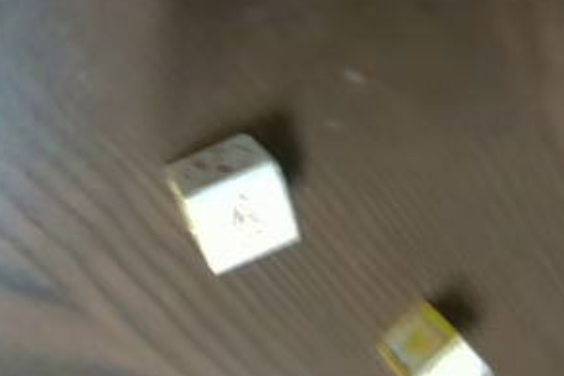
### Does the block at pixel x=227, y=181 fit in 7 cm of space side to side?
yep

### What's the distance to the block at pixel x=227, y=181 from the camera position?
18.8 cm

